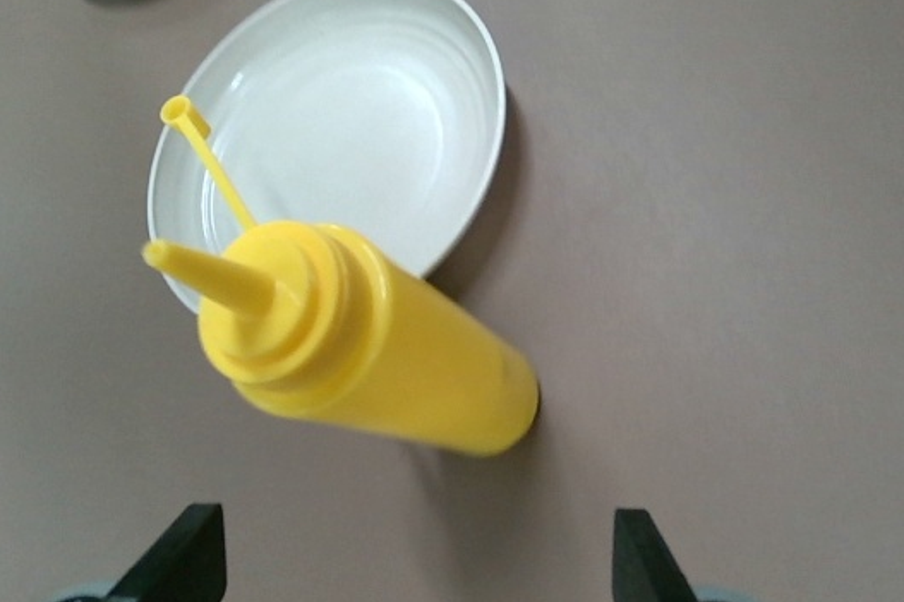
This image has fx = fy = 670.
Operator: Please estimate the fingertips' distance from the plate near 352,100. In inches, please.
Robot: 9.8
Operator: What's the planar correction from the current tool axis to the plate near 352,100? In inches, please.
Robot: left: 1.9 and up: 5.3
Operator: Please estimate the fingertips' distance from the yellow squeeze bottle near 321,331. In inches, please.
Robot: 2.3
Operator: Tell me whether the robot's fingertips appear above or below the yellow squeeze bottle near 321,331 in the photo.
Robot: below
